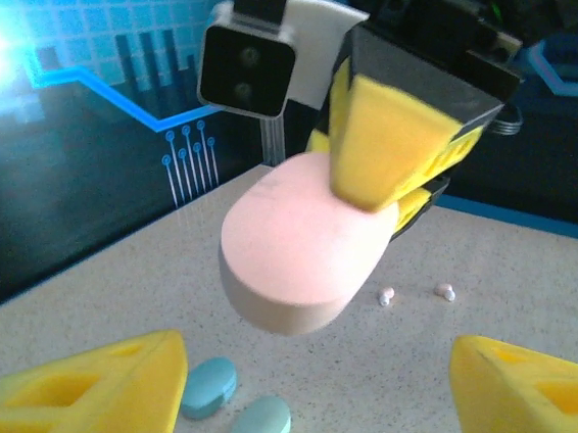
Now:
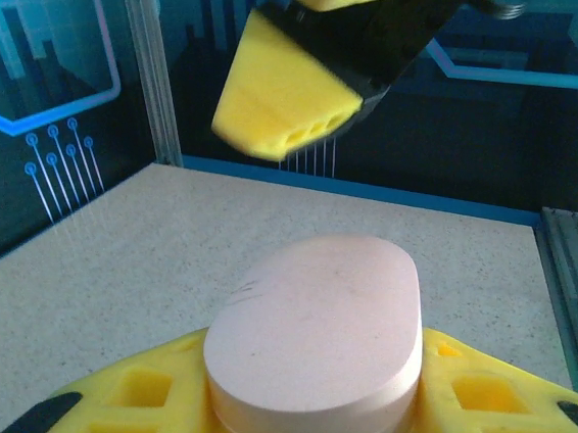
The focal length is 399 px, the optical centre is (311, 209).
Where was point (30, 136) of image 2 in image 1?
[169, 133]
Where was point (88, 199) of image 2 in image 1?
[205, 190]
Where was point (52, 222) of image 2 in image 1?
[176, 206]
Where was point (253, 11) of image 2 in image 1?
moved
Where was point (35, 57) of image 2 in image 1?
[180, 69]
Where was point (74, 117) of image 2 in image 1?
[202, 120]
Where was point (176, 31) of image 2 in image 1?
hidden
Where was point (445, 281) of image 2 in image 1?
[534, 296]
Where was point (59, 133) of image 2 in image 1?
[190, 132]
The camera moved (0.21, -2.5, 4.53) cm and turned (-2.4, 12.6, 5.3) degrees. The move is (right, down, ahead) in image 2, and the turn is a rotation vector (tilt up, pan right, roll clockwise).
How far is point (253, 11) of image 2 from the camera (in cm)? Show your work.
Same point in image 1: it moved, so can't triangulate
Depth by eye ≈ 15.5 cm
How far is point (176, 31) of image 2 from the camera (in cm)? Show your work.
Same point in image 1: hidden, so can't triangulate
Depth by eye ≈ 72.2 cm
